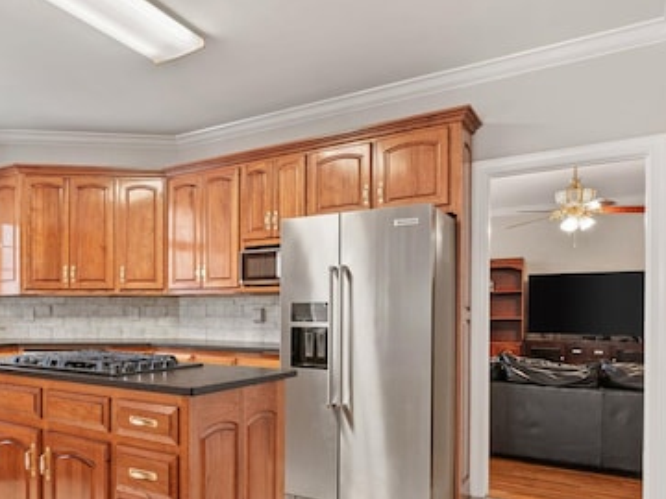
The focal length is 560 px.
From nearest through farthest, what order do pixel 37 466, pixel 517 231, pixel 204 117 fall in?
1. pixel 37 466
2. pixel 204 117
3. pixel 517 231

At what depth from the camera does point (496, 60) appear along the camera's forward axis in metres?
3.81

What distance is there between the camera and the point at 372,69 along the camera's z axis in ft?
12.6

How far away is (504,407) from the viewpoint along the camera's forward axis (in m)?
4.52

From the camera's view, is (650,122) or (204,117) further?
(204,117)

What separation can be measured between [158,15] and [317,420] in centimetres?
239

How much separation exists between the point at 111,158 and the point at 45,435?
3349 millimetres

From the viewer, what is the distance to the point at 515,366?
4.57 m

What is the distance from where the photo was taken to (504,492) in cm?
377

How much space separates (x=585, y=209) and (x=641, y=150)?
328 centimetres

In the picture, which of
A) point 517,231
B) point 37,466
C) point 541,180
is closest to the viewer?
point 37,466

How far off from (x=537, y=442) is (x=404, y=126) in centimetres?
259

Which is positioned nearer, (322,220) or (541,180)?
(322,220)

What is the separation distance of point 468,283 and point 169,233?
95.6 inches

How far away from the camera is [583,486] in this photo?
394cm

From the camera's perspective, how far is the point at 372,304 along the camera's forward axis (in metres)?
3.26

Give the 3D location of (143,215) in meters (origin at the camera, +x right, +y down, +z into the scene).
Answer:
(-1.62, -0.29, 4.63)

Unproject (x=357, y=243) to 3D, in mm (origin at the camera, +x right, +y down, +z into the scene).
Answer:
(127, -29, 3332)

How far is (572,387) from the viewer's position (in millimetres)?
4344

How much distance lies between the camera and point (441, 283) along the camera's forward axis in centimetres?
329

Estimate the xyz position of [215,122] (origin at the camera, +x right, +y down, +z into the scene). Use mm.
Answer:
(-1006, -1062, 4749)

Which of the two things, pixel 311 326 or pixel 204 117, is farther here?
pixel 204 117

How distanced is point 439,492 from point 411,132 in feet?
6.93
